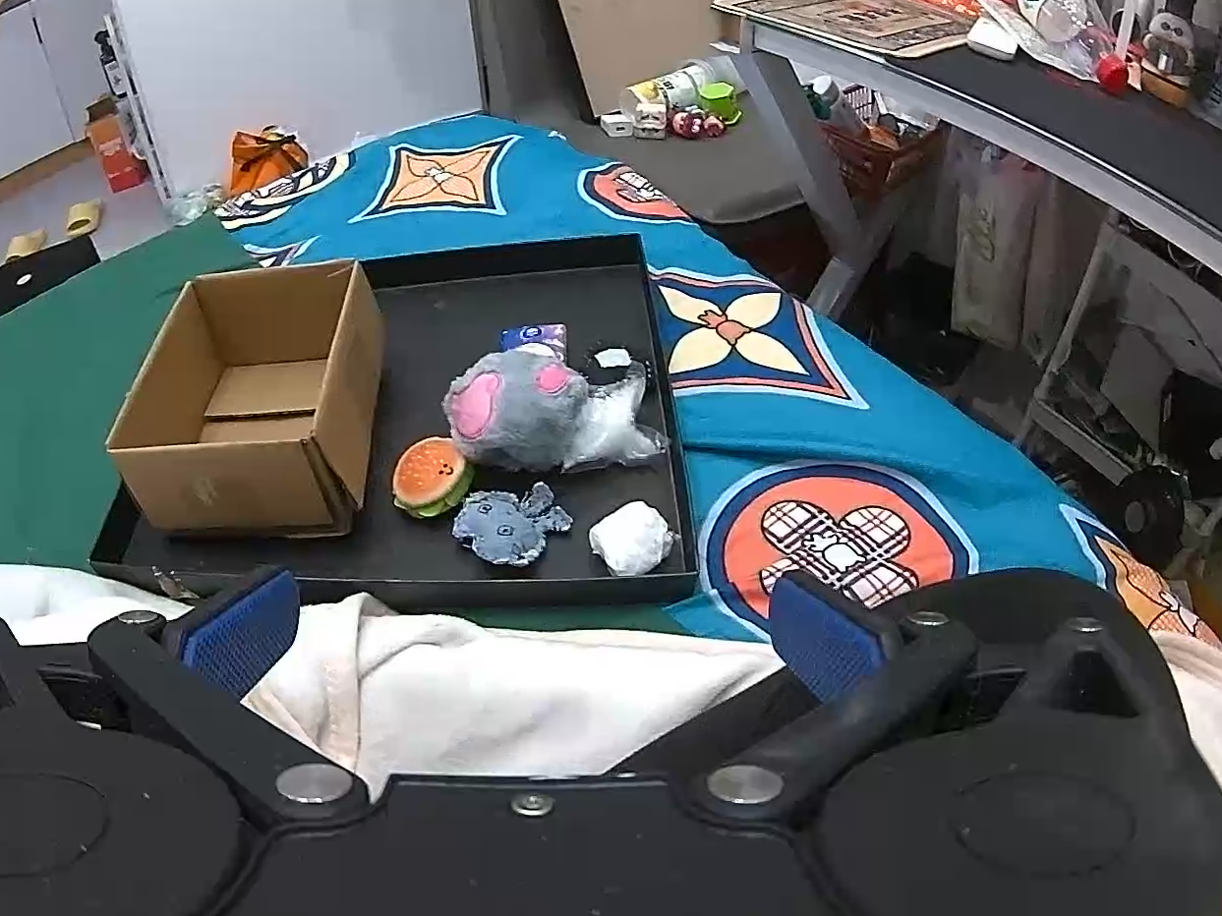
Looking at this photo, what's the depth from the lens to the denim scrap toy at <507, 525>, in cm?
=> 43 cm
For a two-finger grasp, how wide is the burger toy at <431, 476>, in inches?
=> 2 in
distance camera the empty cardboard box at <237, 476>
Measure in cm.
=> 40 cm
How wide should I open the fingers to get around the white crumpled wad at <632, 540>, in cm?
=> 4 cm
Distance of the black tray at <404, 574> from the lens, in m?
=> 0.43 m
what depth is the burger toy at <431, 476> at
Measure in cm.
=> 45 cm
